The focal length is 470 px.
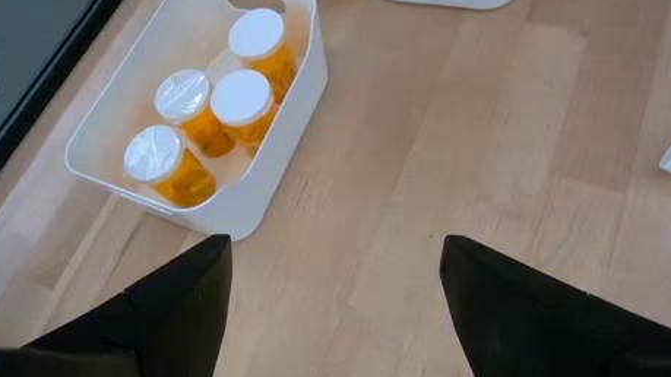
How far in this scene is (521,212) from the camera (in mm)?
338

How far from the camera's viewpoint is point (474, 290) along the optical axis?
92 millimetres

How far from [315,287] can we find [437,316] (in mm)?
86

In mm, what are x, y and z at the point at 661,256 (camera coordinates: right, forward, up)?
(200, 310, -42)

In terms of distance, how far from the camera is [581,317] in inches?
2.77

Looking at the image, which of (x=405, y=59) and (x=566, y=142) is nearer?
(x=566, y=142)

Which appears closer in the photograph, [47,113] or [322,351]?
[322,351]

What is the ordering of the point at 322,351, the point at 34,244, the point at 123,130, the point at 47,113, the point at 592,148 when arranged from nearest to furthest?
the point at 322,351 < the point at 592,148 < the point at 123,130 < the point at 34,244 < the point at 47,113

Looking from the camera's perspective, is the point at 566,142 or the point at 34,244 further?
the point at 34,244

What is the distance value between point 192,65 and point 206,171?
122 millimetres

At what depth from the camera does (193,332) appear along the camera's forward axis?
0.259 feet

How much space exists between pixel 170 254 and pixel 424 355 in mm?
209

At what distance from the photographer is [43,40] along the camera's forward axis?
1945 millimetres

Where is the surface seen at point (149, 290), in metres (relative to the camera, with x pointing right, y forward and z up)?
(-0.030, 0.075, -0.017)

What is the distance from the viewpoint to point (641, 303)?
0.301 meters

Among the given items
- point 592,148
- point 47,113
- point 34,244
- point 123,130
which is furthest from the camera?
point 47,113

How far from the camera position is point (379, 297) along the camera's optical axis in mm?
330

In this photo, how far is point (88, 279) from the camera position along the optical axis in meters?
0.379

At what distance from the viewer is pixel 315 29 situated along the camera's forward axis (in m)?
0.358

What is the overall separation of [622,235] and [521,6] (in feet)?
0.689

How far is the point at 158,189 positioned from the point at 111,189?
3.2 cm

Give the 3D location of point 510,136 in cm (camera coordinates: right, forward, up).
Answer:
(12.9, 36.4, 3.9)

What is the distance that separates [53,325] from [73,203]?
0.365 ft
